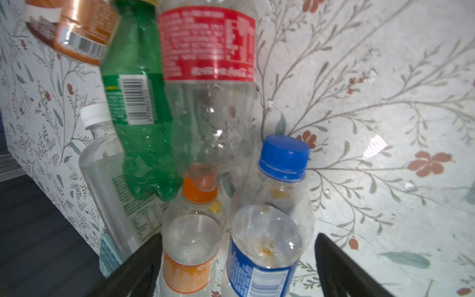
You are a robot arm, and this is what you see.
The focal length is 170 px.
Suppose a light puff of air blows the orange-labelled bottle seen at (190, 254) slightly toward the camera's left. Do the orange-labelled bottle seen at (190, 254) and the blue-capped bottle seen at (269, 257) end up closer together or further apart? Answer: further apart
In pixel coordinates, is x of the blue-capped bottle seen at (269, 257) minus x of the orange-labelled bottle seen at (190, 254) negative or positive? Answer: positive
